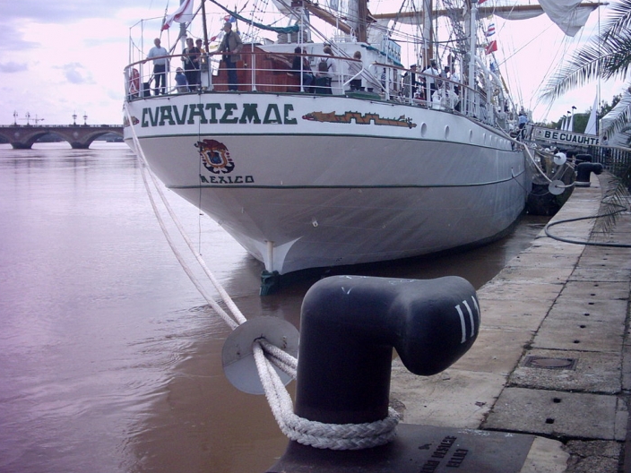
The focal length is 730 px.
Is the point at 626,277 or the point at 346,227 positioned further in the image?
the point at 346,227

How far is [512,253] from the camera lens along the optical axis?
16.8 meters

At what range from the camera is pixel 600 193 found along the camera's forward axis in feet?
64.4

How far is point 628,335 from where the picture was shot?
18.3 feet

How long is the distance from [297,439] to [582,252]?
25.1 feet

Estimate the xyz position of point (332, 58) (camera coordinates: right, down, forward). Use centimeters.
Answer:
(27, -285, 1167)

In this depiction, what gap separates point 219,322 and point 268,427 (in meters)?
4.08

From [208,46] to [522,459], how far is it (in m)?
9.41

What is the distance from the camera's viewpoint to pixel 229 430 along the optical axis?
6364 millimetres

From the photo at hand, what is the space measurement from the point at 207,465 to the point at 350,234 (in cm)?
696

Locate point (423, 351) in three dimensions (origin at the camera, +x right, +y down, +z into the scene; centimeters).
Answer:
(42, 45, 282)

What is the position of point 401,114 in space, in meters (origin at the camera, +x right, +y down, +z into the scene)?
(1.33, -1.91, 11.35)

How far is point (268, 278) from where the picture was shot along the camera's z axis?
473 inches

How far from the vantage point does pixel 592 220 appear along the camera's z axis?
1284 centimetres

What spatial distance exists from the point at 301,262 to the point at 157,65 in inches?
158

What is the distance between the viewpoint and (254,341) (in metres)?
3.92

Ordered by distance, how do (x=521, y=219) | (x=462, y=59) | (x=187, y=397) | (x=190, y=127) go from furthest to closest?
(x=521, y=219)
(x=462, y=59)
(x=190, y=127)
(x=187, y=397)

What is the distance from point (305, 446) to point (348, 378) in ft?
1.25

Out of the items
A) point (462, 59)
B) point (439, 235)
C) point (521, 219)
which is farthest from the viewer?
point (521, 219)

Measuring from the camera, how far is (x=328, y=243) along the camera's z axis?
12.3 m

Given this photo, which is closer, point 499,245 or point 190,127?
point 190,127

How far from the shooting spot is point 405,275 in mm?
13479

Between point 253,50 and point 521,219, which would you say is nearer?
point 253,50
